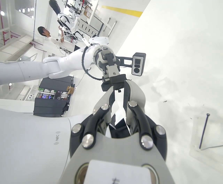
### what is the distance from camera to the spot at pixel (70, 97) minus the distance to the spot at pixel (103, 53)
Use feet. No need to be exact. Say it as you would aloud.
Fourteen feet.

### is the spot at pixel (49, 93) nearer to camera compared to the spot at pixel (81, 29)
No.

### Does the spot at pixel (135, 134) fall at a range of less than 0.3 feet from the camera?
Yes.

